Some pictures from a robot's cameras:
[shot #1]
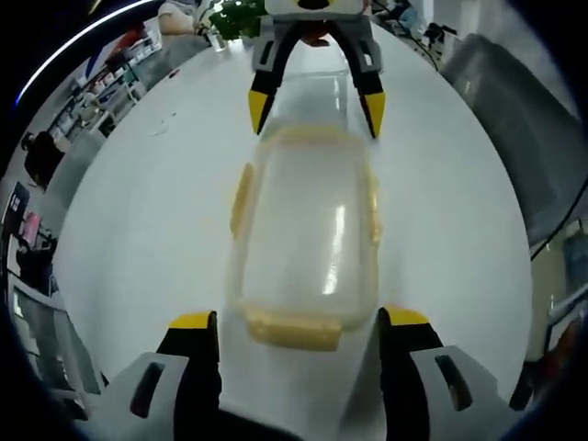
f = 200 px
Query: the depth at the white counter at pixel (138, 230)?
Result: 192 mm
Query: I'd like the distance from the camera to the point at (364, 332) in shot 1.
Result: 116 mm
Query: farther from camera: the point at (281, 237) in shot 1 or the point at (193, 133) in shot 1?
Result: The point at (193, 133) in shot 1
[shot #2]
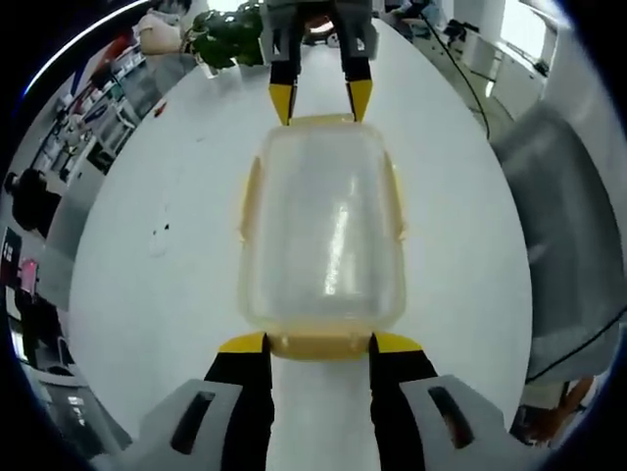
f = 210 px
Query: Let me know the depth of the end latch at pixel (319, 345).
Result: 104 mm
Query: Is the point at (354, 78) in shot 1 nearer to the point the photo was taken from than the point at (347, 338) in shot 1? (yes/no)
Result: No
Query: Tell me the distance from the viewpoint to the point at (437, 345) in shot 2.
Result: 181 mm
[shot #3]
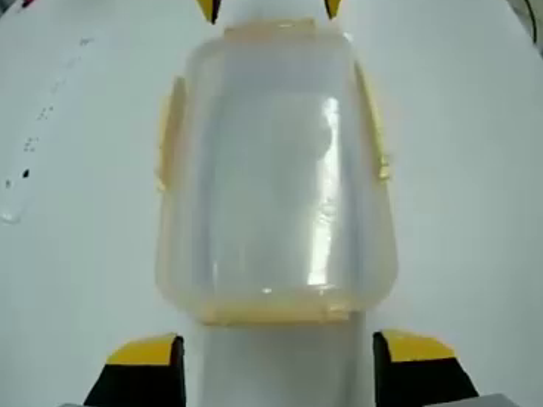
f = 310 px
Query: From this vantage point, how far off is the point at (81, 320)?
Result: 202 mm
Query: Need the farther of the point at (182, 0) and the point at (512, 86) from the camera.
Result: The point at (182, 0)
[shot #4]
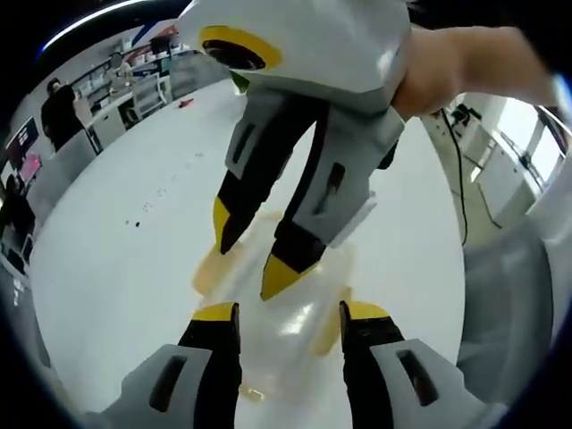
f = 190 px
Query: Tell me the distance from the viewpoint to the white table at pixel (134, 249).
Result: 235 mm
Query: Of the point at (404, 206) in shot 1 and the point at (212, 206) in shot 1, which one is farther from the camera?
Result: The point at (212, 206) in shot 1
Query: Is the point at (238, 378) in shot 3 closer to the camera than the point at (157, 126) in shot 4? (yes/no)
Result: Yes
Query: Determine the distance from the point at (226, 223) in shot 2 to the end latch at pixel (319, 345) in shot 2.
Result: 228 mm
